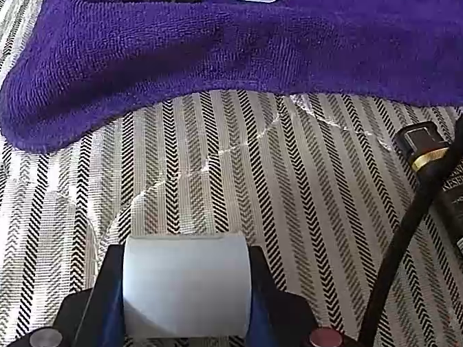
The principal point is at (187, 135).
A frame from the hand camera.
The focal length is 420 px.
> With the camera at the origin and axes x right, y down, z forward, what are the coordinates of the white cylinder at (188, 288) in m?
(0.001, 0.033, 0.098)
